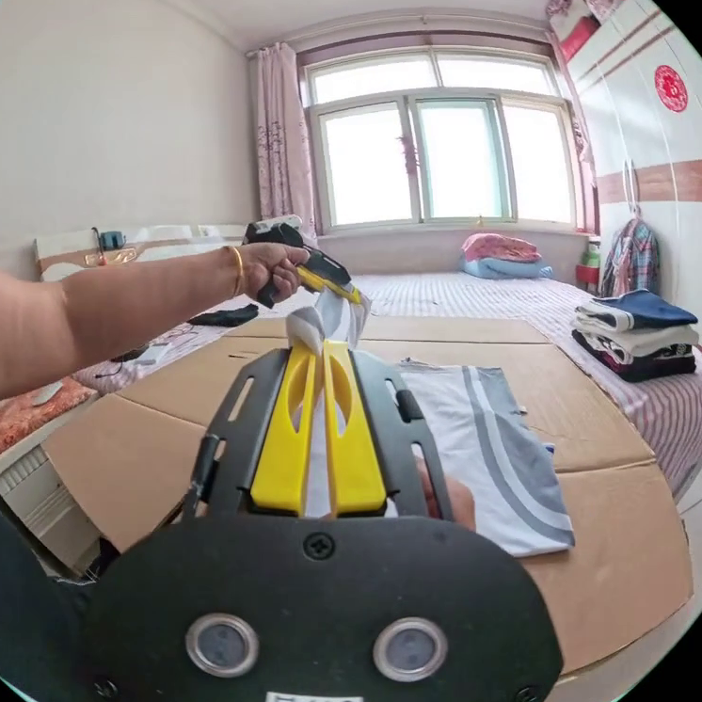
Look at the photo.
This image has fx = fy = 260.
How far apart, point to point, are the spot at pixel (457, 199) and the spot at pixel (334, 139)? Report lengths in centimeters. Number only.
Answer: 180
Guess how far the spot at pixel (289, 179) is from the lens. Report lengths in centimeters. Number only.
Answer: 270
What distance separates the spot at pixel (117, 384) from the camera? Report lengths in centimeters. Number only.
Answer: 80
